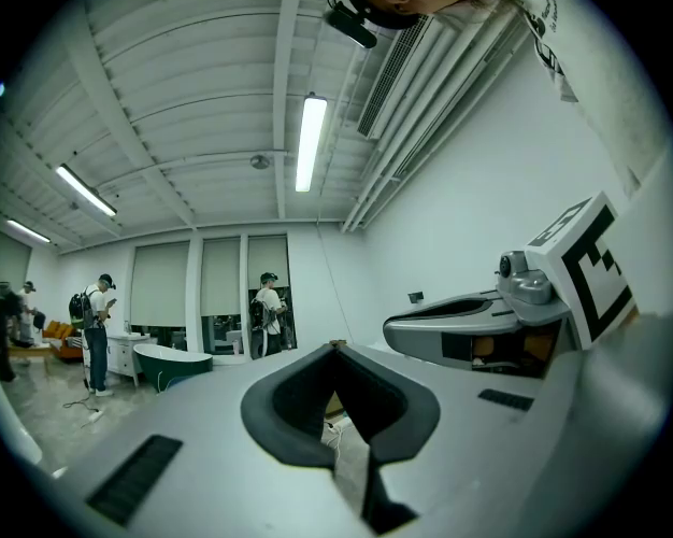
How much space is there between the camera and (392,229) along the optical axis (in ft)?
7.91

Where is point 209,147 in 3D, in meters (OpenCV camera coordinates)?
(-1.465, -1.392, 1.305)

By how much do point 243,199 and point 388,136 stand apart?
2.35 m

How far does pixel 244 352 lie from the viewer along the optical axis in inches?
92.68

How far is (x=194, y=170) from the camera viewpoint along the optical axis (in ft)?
4.88

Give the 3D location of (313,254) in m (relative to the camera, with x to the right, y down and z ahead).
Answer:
(-0.448, -0.282, 3.116)

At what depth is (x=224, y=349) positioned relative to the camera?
2.39 meters

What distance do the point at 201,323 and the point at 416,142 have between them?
4286 mm

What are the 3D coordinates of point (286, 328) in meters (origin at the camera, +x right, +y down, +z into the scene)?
(-0.874, 1.053, 2.695)

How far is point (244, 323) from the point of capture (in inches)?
96.19

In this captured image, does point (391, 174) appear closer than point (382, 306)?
Yes

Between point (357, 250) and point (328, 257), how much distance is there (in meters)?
0.65

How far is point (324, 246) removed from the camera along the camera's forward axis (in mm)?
3205

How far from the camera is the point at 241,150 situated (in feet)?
4.97

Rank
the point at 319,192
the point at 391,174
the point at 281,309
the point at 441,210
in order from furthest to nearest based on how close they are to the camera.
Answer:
the point at 319,192
the point at 281,309
the point at 391,174
the point at 441,210

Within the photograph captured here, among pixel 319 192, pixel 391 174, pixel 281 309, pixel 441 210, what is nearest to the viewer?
pixel 441 210

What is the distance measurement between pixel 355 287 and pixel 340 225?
136.9cm

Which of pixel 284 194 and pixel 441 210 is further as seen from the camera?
pixel 284 194

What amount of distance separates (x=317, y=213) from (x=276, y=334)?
2331 millimetres

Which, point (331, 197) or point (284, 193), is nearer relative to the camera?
point (284, 193)

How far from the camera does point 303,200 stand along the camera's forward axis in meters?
2.85

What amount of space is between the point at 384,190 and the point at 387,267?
126.3cm

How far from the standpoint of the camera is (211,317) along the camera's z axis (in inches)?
95.74
